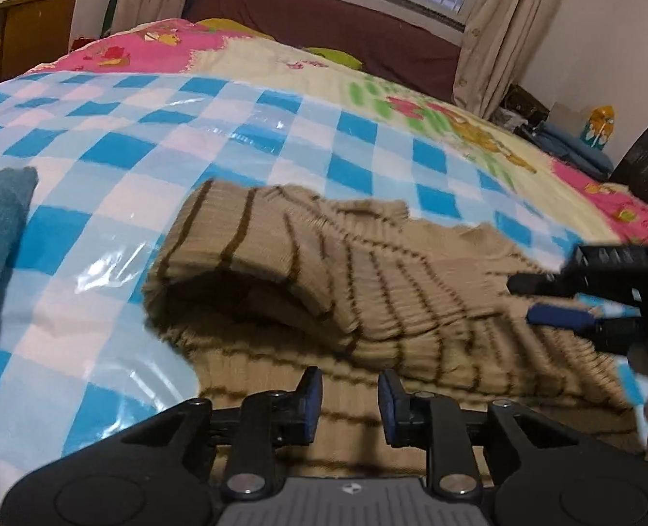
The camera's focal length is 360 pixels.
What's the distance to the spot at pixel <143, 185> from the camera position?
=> 9.8 inches
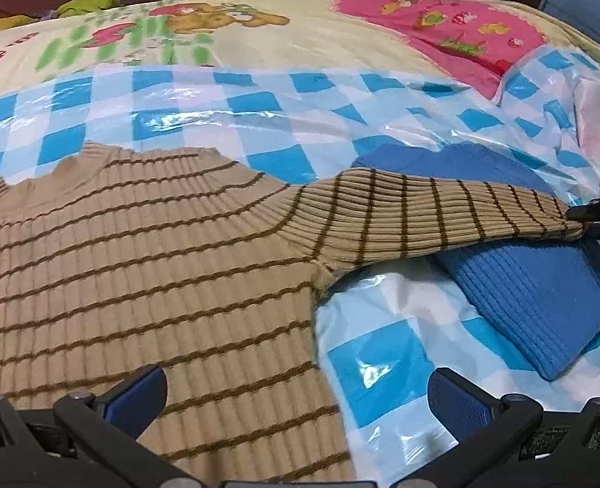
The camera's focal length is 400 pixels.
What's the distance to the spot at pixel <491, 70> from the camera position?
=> 25.6 inches
